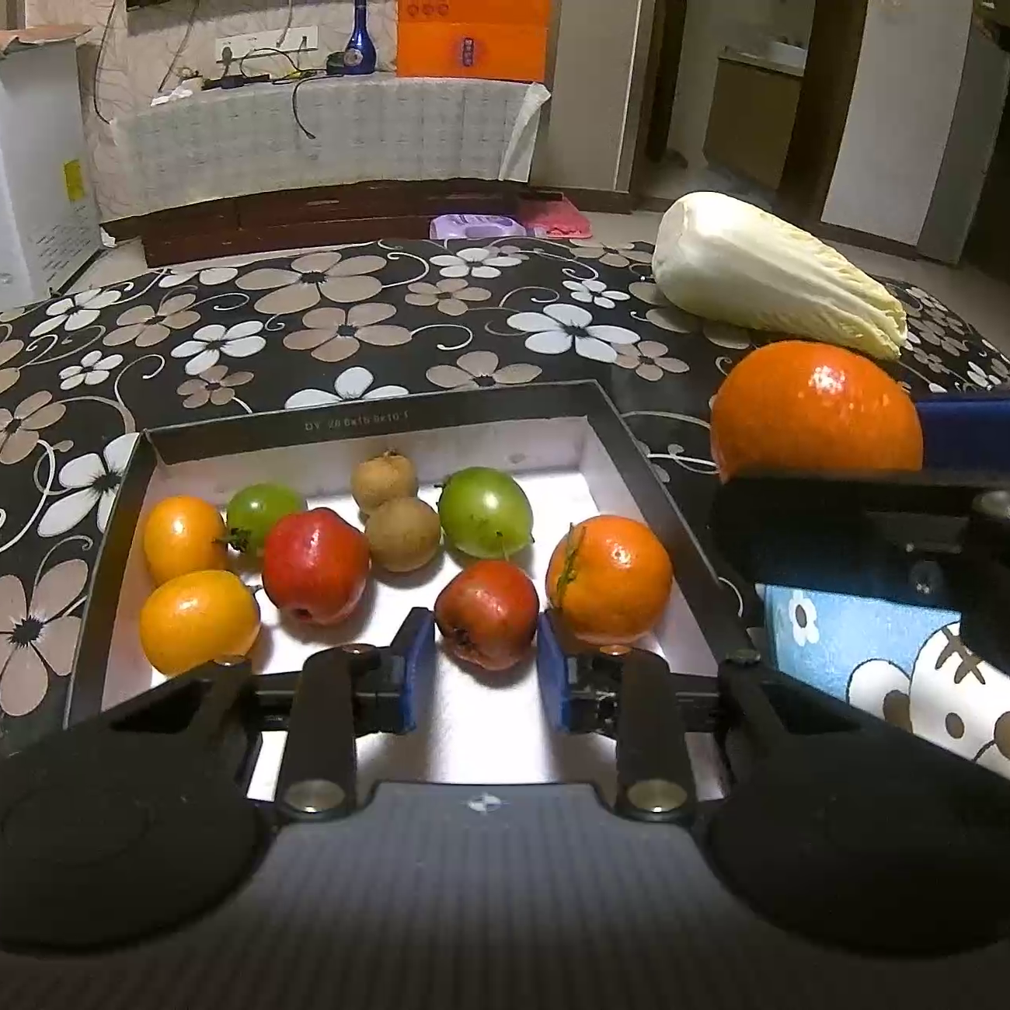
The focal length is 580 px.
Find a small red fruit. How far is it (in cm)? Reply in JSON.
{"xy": [486, 614], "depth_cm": 15.1}
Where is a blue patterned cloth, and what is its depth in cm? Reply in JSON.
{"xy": [877, 661], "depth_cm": 17.4}
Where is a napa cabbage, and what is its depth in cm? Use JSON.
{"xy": [776, 276], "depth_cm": 31.9}
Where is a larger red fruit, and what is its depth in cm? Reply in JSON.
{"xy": [315, 565], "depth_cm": 16.5}
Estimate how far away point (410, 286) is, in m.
0.37
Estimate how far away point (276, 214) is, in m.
1.47
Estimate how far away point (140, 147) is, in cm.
120.4
